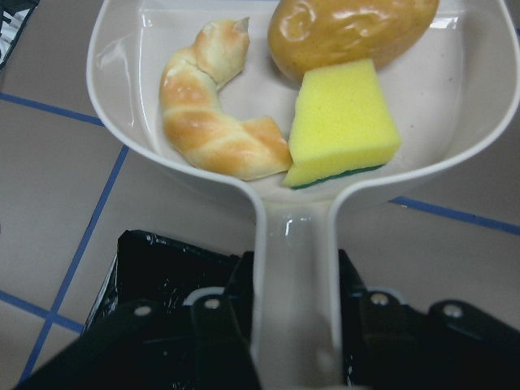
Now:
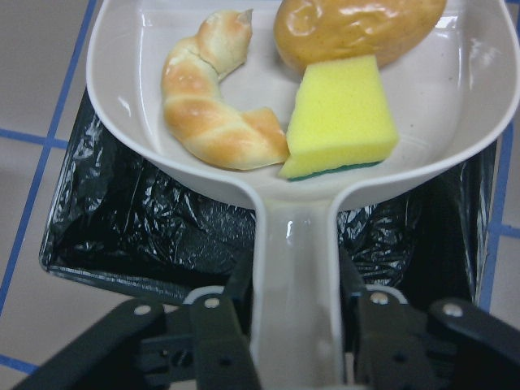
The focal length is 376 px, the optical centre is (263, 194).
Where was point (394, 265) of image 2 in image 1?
out of view
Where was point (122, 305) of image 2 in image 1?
on the gripper
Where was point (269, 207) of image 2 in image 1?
moved
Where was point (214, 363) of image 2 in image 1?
on the gripper
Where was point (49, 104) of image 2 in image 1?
[52, 274]
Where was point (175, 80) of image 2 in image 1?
moved
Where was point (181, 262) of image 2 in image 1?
out of view
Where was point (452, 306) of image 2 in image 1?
on the gripper
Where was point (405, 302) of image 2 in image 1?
on the gripper
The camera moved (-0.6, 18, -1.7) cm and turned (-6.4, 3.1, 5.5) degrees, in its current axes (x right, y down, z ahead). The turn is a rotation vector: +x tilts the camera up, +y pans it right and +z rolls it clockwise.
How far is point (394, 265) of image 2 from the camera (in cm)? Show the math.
Match in image 1: out of view, so can't triangulate
Estimated depth ≈ 35.5 cm
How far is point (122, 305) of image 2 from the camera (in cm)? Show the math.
Match in image 1: it moves with the camera, so can't triangulate
Estimated depth ≈ 10.4 cm
